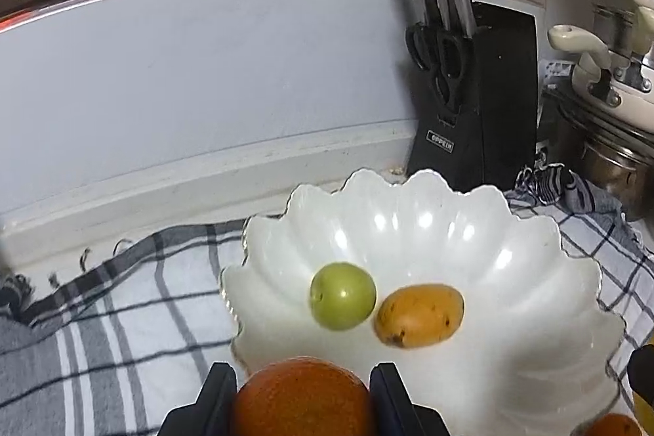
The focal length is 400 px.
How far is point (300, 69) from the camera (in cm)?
39.5
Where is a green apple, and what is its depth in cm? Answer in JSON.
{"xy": [341, 288], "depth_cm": 27.9}
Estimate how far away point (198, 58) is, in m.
0.35
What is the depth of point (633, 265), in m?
0.35
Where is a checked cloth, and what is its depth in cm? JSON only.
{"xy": [64, 380], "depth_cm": 27.2}
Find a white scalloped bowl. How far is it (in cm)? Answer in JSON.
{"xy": [520, 374], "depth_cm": 26.4}
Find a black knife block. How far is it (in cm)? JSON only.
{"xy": [490, 140], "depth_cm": 39.8}
